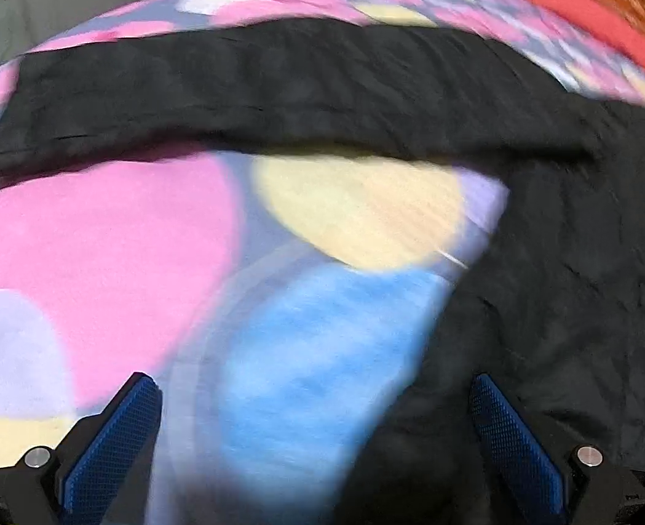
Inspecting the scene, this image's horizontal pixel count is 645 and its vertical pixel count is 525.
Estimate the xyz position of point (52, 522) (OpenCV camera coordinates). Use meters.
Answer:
(-0.047, 0.045, 0.041)

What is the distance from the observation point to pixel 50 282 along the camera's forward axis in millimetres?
125

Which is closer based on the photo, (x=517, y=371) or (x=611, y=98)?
(x=517, y=371)

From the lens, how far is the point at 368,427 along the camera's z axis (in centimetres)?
11.7

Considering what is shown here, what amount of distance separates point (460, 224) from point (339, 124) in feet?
0.256

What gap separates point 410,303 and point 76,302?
0.131 meters

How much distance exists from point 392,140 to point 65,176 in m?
0.171

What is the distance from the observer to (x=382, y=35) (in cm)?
23.7

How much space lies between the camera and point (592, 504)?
45 millimetres

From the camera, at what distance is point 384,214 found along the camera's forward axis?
17.0 centimetres

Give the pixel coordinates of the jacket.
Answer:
(590,304)

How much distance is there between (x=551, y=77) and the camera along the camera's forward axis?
227mm

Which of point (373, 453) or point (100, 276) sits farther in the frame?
point (100, 276)

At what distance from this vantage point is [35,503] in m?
0.044

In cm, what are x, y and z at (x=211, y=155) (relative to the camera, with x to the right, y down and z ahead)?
(-5.4, -5.3, 17.6)

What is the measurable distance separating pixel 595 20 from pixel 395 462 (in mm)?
1464

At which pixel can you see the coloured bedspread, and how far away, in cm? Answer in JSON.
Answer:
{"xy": [87, 255], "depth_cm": 13.5}

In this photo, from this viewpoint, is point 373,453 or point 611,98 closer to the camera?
point 373,453

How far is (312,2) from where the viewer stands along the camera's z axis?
1.178ft
